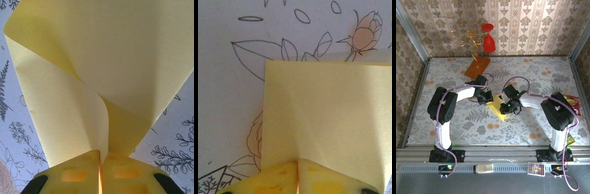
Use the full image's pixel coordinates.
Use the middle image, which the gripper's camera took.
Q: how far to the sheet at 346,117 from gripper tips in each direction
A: Right: 2.4cm, up: 2.1cm, forward: 1.3cm.
